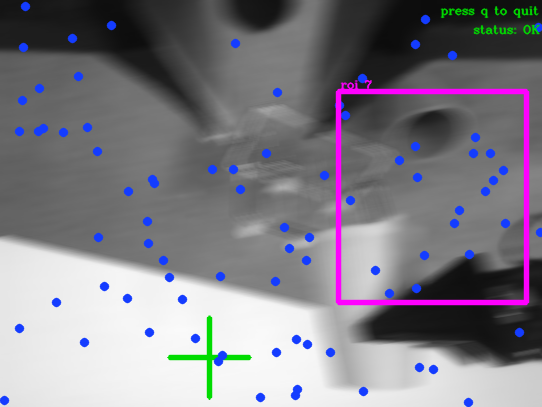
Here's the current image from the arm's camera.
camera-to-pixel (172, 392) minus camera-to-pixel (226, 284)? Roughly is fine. -181 millimetres
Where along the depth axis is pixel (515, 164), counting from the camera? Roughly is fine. 638 millimetres
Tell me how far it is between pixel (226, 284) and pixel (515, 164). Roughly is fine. 615 millimetres
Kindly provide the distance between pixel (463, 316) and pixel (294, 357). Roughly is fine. 682 millimetres
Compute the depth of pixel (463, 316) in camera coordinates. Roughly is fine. 244 millimetres
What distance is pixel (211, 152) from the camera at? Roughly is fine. 615 millimetres
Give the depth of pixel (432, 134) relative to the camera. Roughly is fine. 508 millimetres
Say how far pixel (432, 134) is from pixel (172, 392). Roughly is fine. 623 millimetres
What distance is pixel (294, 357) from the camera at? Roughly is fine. 865 millimetres
